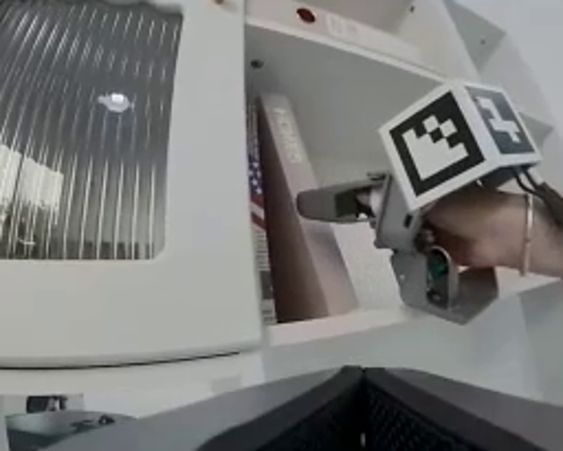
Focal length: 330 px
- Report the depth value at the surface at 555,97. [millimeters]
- 581 millimeters
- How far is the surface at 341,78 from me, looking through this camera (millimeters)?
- 417 millimeters
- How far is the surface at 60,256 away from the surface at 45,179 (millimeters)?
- 55 millimeters
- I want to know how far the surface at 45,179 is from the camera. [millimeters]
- 212 millimeters
